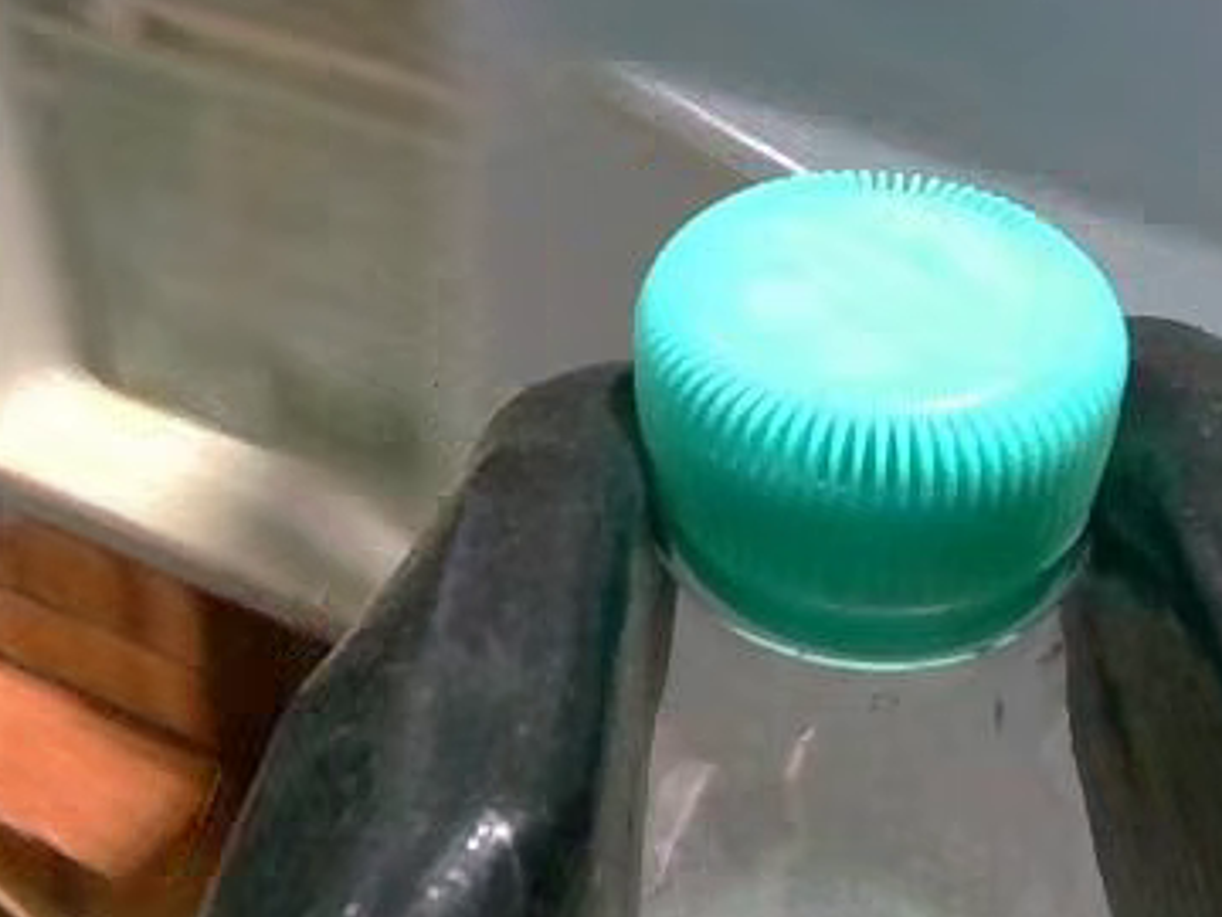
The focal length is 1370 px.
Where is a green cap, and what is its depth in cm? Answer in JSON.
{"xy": [880, 358], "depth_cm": 7.6}
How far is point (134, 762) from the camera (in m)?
0.781
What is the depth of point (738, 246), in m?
0.085
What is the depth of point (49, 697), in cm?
81.2
